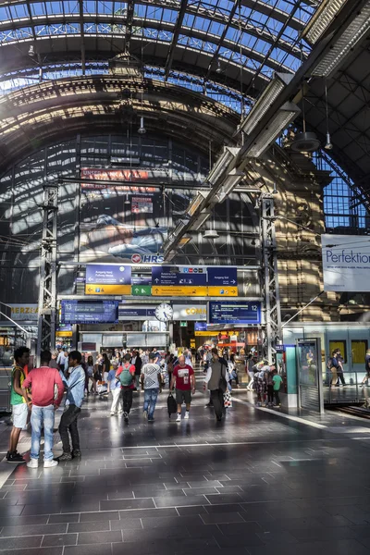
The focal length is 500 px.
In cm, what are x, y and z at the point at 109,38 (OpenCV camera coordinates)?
(-465, -1474, 3086)

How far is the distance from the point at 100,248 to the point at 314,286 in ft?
44.3

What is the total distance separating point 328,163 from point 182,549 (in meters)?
37.6

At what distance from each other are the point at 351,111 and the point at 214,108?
8.99m

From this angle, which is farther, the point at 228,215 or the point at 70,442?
the point at 228,215

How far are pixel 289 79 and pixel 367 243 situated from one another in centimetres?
1090

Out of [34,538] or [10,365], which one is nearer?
[34,538]

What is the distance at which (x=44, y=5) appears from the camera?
27.6 meters

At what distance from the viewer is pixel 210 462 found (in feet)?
26.2

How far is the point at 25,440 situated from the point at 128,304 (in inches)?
827

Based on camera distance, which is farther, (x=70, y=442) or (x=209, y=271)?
(x=209, y=271)

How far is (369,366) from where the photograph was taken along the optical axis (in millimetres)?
15695

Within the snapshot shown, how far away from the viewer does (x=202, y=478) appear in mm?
6910

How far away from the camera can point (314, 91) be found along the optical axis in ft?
106

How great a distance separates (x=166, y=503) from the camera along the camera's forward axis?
19.0 ft

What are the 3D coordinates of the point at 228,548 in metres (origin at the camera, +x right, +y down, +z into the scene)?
(0.38, 2.42, 4.47)

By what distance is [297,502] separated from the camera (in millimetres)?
5797

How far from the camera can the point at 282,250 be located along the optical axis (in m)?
31.0

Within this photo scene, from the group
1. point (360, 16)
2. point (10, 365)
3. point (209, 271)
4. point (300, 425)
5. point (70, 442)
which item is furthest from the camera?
point (209, 271)

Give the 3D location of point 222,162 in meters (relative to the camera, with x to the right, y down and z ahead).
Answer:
(1.04, -3.19, 13.87)

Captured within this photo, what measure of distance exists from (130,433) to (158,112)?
997 inches

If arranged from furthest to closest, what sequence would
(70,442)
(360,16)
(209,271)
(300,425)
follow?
1. (209,271)
2. (300,425)
3. (70,442)
4. (360,16)

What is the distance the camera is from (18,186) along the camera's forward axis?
31.6 meters
